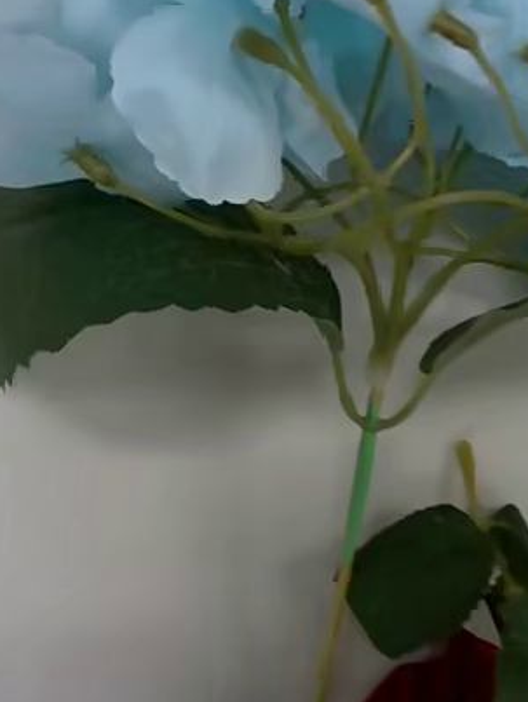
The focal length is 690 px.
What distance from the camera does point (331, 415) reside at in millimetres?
187

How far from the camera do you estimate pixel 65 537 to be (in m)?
0.18

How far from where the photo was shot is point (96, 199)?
0.12 meters

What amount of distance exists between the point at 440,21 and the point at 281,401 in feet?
0.34

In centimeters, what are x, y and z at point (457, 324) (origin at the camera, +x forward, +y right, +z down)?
(19.0, 5.4, -0.7)

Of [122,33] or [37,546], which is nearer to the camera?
[122,33]

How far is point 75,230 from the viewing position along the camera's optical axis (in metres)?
0.12

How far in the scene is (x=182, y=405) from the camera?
180 millimetres

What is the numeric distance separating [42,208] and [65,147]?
18 millimetres

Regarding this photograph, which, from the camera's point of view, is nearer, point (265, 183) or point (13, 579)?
point (265, 183)

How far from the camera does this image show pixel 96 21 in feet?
0.31

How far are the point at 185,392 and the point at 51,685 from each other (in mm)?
86

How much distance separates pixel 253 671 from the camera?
0.19 meters

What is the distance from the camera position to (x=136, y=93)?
0.10 m

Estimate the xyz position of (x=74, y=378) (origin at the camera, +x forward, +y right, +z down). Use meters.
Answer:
(0.175, -0.048, 0.007)

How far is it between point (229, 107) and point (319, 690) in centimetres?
16.3

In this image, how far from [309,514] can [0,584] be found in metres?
0.08

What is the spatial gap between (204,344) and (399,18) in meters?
0.10

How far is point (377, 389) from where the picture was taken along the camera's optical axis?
0.19m

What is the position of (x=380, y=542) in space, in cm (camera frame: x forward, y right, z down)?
(18.5, 3.2, 5.2)
